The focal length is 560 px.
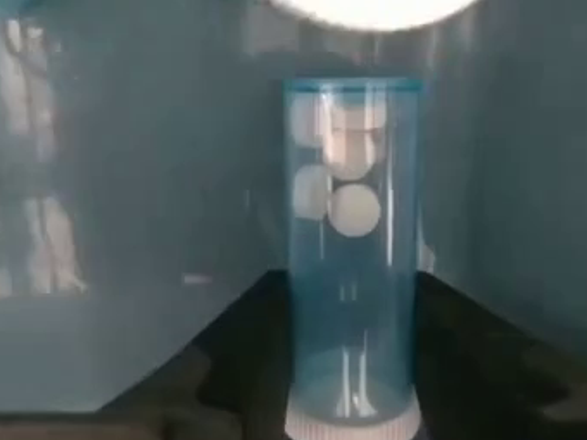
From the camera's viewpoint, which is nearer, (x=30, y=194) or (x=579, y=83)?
(x=579, y=83)

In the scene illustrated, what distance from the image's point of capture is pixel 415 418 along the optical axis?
98 millimetres

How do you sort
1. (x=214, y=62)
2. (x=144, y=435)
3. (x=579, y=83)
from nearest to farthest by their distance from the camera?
(x=144, y=435) → (x=579, y=83) → (x=214, y=62)

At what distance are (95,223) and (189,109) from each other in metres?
0.027

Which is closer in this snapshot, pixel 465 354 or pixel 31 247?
pixel 465 354

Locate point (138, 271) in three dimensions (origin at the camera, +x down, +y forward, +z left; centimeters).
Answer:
(1.0, 10.8, 3.0)

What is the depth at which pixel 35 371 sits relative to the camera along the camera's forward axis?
0.361 ft

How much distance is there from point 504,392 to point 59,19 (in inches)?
3.34

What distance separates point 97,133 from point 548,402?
80 millimetres

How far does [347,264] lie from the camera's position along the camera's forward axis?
0.295ft

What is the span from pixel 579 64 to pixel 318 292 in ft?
0.168

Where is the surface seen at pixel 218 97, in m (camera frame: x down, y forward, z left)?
(-0.022, 0.100, 0.013)

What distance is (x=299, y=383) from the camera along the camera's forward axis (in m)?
0.096

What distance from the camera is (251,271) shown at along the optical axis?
0.370 feet

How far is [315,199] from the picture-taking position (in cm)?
8.9

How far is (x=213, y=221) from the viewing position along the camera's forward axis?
0.108 meters

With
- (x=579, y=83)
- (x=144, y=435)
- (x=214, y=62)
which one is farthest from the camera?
(x=214, y=62)

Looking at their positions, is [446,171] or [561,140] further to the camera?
[446,171]

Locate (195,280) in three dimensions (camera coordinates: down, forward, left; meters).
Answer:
(0.012, 0.111, 0.019)

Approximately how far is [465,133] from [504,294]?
0.030m

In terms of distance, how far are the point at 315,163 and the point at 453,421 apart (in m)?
0.043

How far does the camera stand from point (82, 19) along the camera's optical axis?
0.090 metres

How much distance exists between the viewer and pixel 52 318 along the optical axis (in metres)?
0.108
